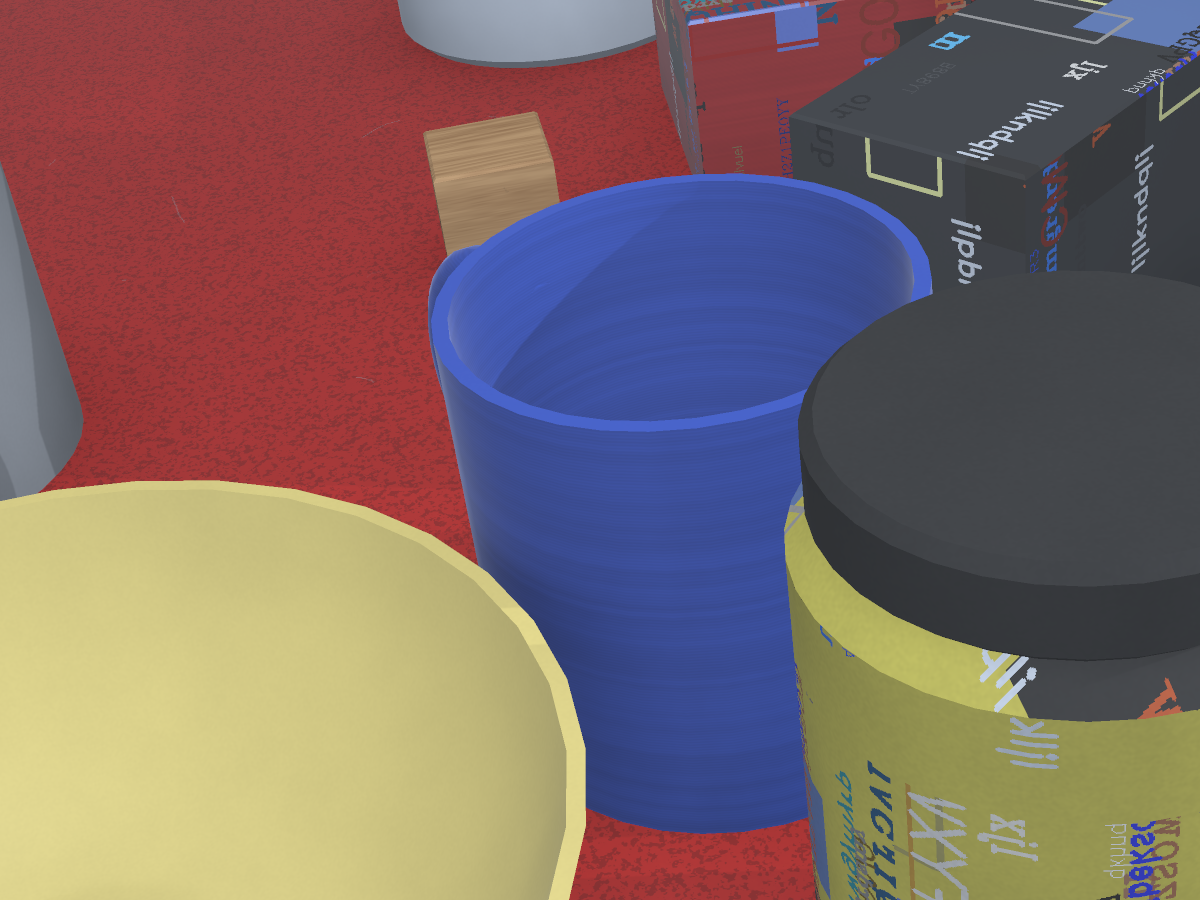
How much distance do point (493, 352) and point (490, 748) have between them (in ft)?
0.266

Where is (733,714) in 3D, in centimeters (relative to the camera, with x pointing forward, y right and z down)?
(34.8, 2.4, 4.7)

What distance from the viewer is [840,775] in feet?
0.862

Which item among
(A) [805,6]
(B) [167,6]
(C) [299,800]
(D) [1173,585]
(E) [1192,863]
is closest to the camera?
(D) [1173,585]

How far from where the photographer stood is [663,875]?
0.358 m

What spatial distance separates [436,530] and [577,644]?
0.113 m

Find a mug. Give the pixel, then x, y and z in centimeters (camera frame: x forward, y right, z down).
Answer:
[663,502], at (32.2, 1.0, 0.9)

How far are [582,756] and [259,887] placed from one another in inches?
3.52

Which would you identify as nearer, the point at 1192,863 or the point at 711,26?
the point at 1192,863

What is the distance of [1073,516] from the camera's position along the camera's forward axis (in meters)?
0.230

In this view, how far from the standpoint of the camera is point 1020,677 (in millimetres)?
233

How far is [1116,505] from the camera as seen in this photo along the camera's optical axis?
231mm

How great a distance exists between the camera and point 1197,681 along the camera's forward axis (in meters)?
0.230

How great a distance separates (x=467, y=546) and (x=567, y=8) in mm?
266

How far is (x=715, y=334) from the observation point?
0.404m

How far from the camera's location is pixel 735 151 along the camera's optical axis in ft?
1.798

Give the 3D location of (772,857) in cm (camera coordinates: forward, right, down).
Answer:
(35.8, 3.2, 7.5)

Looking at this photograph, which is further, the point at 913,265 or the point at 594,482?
the point at 913,265
